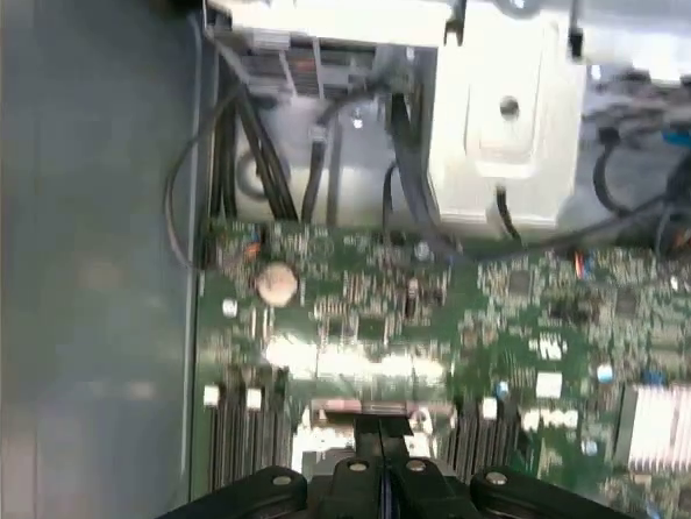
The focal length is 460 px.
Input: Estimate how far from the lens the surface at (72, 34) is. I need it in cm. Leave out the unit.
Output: 11.6
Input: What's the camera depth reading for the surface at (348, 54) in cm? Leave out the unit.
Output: 16.3
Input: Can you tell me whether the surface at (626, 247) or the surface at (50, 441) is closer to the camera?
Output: surface at (50, 441)
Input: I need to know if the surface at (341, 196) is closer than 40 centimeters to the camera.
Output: yes
